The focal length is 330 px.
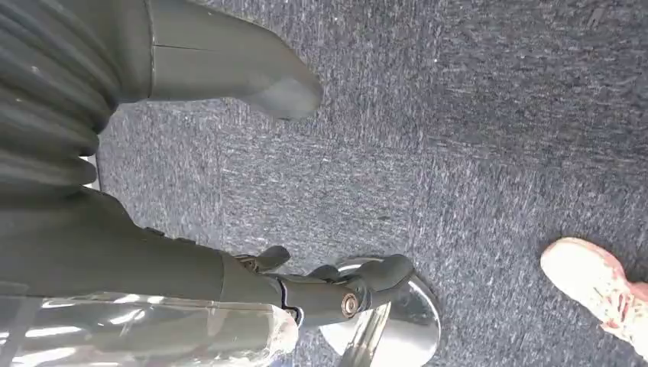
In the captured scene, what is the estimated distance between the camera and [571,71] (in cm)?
51.6

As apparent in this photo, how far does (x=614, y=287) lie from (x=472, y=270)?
222 millimetres

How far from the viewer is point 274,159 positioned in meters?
0.767

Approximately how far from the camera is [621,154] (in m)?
0.526

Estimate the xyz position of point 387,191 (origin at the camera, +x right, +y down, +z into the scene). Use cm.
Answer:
(13.2, 1.2, 69.3)

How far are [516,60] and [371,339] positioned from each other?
601mm

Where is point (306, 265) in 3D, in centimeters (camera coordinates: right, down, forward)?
(-4.5, 20.0, 83.2)

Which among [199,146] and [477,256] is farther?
[199,146]

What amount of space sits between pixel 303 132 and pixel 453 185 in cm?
32.6

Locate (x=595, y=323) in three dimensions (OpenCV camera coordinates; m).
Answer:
(0.515, 0.261, 0.622)

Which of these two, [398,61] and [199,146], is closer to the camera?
[398,61]

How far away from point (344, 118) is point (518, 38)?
32.6 cm

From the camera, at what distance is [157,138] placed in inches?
34.48

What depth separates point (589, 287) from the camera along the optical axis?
1.797 ft

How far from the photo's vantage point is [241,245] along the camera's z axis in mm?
889

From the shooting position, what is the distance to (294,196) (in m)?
0.779

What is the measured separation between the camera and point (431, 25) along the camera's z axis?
56.8cm

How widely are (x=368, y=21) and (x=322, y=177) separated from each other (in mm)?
324

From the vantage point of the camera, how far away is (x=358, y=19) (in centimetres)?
60.8

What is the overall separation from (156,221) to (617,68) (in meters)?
1.097

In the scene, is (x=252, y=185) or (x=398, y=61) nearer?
(x=398, y=61)
